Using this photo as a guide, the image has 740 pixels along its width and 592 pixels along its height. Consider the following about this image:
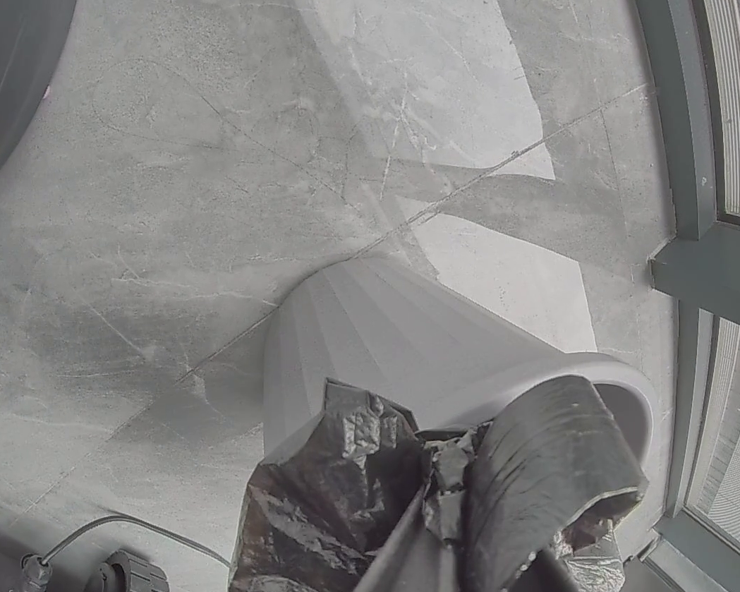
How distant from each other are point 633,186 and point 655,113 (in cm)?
11.2

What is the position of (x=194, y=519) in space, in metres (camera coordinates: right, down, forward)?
(-0.214, 0.254, 0.380)

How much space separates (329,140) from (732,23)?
523 millimetres

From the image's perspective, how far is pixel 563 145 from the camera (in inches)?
13.55

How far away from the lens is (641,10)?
0.292 metres

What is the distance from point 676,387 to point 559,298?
568 millimetres

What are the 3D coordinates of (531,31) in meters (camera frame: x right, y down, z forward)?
(0.147, -0.266, 0.286)

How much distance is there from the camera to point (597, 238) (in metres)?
0.409

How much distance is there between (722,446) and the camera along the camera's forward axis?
722 mm

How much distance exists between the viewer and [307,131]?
27.9cm

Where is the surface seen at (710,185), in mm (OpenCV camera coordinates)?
(507, -170, 383)

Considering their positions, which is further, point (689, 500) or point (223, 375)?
point (689, 500)

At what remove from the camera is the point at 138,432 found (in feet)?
1.074

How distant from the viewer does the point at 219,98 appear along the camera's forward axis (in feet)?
0.827

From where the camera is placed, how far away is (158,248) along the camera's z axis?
27.9 cm

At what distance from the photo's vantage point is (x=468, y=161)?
32.4 centimetres

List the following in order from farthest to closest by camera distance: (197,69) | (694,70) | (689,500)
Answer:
(689,500), (694,70), (197,69)

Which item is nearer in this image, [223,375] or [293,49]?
[293,49]

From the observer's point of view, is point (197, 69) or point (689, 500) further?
point (689, 500)

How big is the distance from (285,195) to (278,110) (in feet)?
0.218

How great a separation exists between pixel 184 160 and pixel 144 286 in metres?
0.105

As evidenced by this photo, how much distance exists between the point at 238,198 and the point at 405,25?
19.7 cm

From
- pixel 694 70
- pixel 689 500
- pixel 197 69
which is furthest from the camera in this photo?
pixel 689 500
